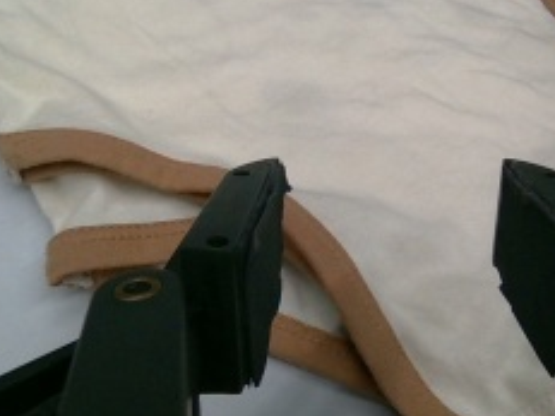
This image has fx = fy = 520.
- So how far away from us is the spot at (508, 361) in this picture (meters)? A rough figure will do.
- Roughly 0.13 meters.
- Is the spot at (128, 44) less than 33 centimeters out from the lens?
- Yes.
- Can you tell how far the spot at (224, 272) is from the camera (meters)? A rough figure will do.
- Roughly 0.08 meters.
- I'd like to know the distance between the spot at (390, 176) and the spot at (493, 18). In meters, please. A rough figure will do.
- Roughly 0.12 meters.
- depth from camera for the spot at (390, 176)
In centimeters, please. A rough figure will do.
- Roughly 17 centimeters.
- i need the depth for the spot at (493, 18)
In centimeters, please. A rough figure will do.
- Roughly 23 centimeters.
